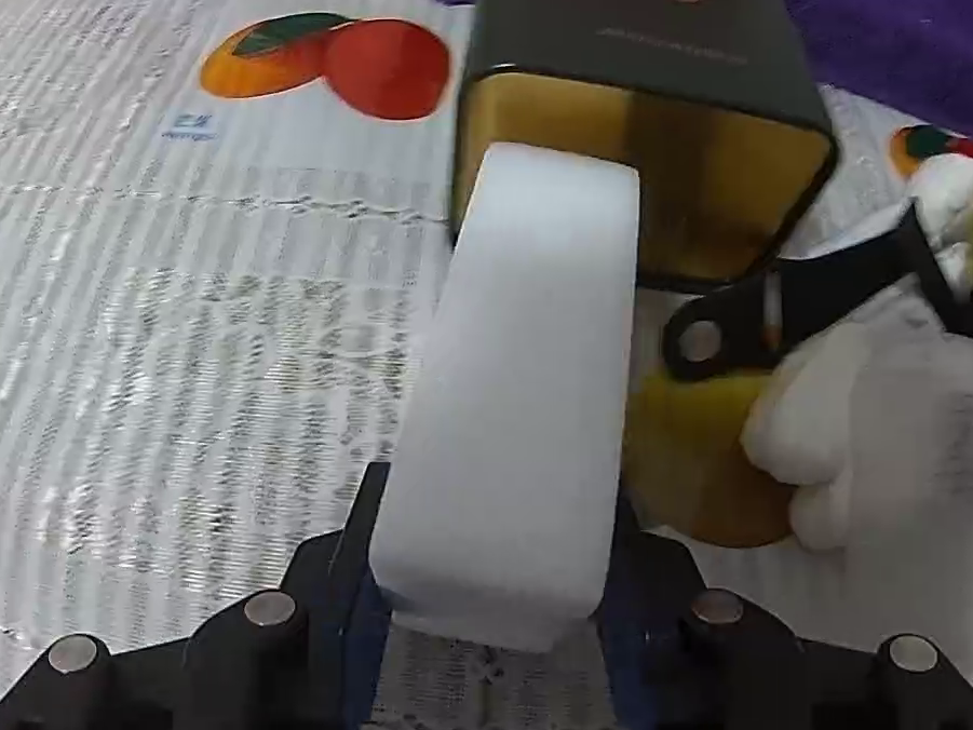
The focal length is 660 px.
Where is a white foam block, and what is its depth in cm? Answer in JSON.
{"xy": [498, 507], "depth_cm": 8.1}
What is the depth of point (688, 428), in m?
0.148
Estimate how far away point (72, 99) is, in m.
0.185
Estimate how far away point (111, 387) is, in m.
0.137
